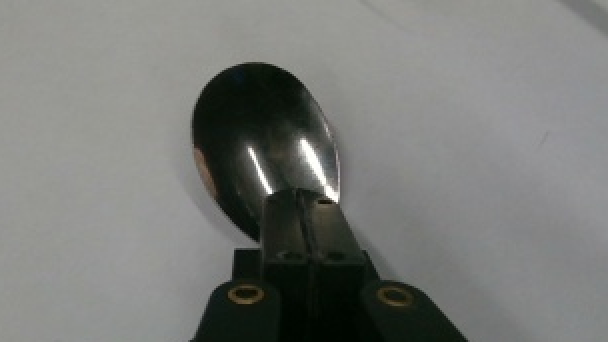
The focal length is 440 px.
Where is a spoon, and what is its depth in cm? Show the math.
Pixel: (265, 151)
Edge pixels: (200, 174), (323, 115)
Size in pixels = sqrt((323 - 200)**2 + (174 - 115)**2) = 136 px
Actual size ~ 3.1 cm
Depth = focal length * actual size / size in pixels = 440 * 3.1 / 136 = 10.0 cm
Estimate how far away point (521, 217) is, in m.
0.114
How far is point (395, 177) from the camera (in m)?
0.120
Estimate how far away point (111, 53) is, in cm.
14.0
